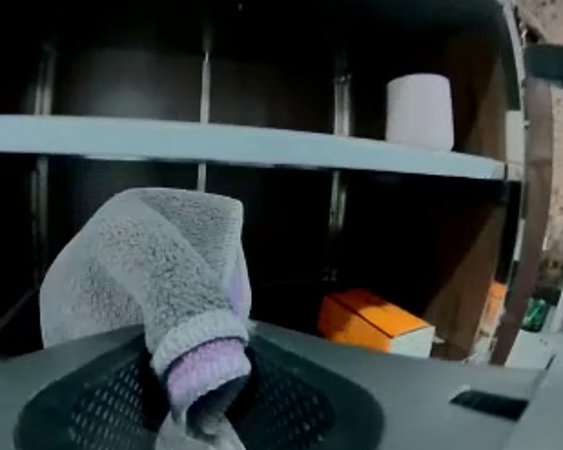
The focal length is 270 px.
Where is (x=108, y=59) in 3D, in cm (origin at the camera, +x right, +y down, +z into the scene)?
(-35.4, -35.6, 44.0)

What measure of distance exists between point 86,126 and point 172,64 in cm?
46.8

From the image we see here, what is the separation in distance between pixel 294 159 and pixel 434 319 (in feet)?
1.570

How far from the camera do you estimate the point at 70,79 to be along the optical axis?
413 millimetres

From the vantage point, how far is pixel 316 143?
218 millimetres

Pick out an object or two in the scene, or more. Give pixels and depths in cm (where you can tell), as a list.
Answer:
- grey fuzzy sock [155,266]
- orange box [372,316]: 41.2 cm

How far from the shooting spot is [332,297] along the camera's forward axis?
1.554 feet

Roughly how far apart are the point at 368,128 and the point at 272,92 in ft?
0.816

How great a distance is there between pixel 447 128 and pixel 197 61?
1.652 feet

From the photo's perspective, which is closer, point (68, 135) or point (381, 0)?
point (68, 135)

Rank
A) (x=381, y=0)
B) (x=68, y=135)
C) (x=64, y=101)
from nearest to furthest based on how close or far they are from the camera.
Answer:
(x=68, y=135), (x=381, y=0), (x=64, y=101)

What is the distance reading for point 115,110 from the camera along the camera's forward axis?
0.472 meters

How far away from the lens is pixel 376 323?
389 mm

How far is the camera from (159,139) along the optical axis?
0.166 meters

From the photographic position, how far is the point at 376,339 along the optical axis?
0.377m

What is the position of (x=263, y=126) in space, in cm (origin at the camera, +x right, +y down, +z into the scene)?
(-3.6, -22.9, 62.4)

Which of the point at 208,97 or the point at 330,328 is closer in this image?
the point at 330,328

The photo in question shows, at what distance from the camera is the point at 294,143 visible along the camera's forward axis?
209 mm
